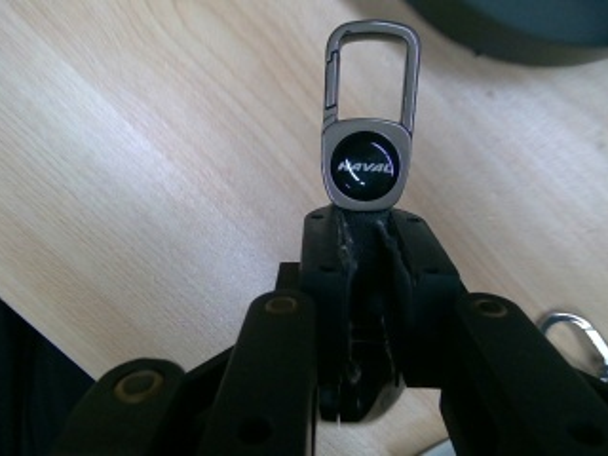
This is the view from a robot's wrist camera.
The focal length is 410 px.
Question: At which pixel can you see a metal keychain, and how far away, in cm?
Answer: 363,160, 8 cm

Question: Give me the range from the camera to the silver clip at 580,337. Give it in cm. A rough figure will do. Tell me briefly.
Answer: Somewhere near 16 cm.

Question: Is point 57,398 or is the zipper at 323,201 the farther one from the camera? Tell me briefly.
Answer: I can't find the zipper in this picture.

